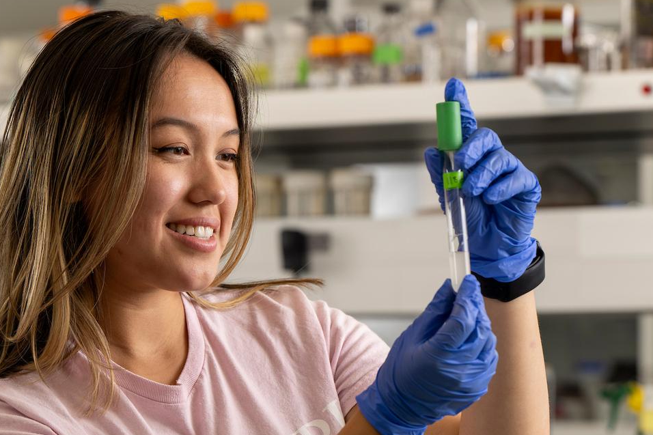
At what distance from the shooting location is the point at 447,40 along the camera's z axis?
9.63 ft

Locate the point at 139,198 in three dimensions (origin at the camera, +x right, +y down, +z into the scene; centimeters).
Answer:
(-19, -2, 162)

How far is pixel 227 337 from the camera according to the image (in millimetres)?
1778

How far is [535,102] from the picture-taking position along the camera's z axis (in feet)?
9.09

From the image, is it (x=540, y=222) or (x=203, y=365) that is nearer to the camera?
(x=203, y=365)

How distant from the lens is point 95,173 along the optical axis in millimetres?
1635

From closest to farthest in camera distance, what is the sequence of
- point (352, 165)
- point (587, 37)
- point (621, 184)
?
1. point (587, 37)
2. point (352, 165)
3. point (621, 184)

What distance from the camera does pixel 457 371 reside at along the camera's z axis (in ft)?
4.29

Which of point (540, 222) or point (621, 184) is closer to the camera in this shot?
point (540, 222)

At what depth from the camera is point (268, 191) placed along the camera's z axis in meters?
3.13

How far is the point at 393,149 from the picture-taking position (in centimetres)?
321

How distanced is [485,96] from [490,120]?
8 cm

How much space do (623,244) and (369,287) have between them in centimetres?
46

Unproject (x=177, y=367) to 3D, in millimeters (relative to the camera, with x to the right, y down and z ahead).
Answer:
(-158, 159, 1716)

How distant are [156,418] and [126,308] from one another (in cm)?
15

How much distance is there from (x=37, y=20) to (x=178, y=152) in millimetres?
4475

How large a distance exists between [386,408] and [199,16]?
169 cm

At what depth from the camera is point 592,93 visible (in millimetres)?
2771

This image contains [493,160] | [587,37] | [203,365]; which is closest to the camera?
[493,160]

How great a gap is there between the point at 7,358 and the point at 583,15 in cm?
354

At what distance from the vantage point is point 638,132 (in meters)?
3.01

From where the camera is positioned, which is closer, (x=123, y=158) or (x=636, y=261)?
(x=123, y=158)

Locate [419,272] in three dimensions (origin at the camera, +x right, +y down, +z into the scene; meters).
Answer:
(0.17, 0.10, 2.97)
